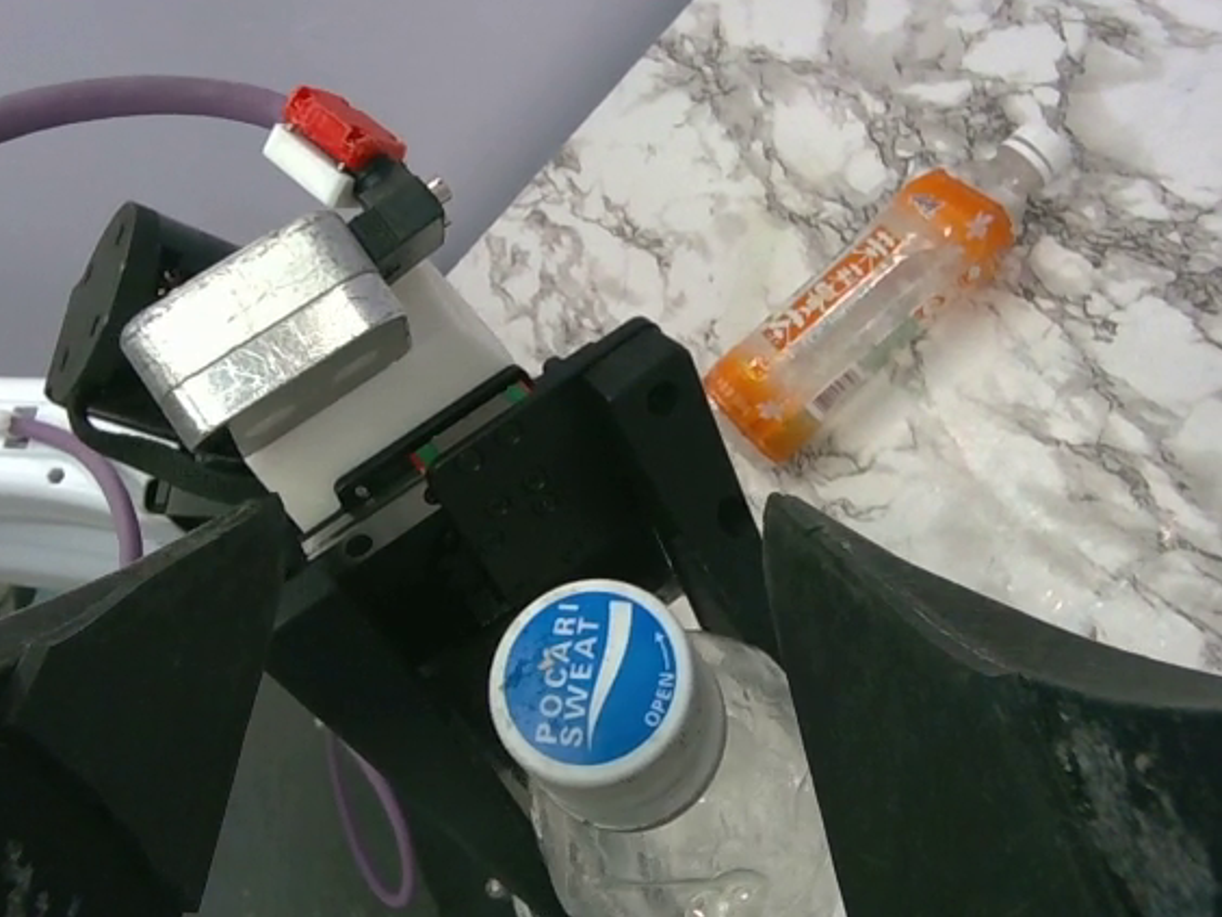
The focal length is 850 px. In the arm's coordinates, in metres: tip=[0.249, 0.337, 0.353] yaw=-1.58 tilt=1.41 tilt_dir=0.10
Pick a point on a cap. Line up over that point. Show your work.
Cap: at (605, 705)
Spot straight below the gripper: (696, 602)
Error right in the picture ~ 0.023 m (as if seen from straight overhead; perspective puts the point's pixel left of the landing spot)
Error up in the picture ~ -0.035 m
Picture right, in the arm's axes = (cos(yaw), sin(yaw)) = (cos(-1.58), sin(-1.58)) = (-0.009, -1.000)
Picture up, in the arm's axes = (-sin(yaw), cos(yaw)) = (1.000, -0.009)
Move = error right * picture right + error up * picture up = 0.023 * (-0.009, -1.000) + (-0.035) * (1.000, -0.009) = (-0.035, -0.023) m
Goal = tip + move = (0.249, 0.337) + (-0.035, -0.023) = (0.214, 0.314) m
Distance to move = sqrt((-0.035)**2 + (-0.023)**2) = 0.042 m
Already lined up (within 0.02 m)? 0.042 >= 0.02, so no
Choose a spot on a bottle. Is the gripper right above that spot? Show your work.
Bottle: at (939, 239)
Spot straight below the gripper: (696, 602)
Error right in the picture ~ 0.052 m
Error up in the picture ~ 0.218 m
Picture right, in the arm's axes = (cos(yaw), sin(yaw)) = (cos(-1.58), sin(-1.58)) = (-0.009, -1.000)
Picture up, in the arm's axes = (-sin(yaw), cos(yaw)) = (1.000, -0.009)
Move = error right * picture right + error up * picture up = 0.052 * (-0.009, -1.000) + 0.218 * (1.000, -0.009) = (0.218, -0.054) m
Goal = tip + move = (0.249, 0.337) + (0.218, -0.054) = (0.467, 0.283) m
Distance to move = sqrt(0.218**2 + (-0.054)**2) = 0.225 m
Lined up (within 0.02 m)? 0.225 >= 0.02, so no
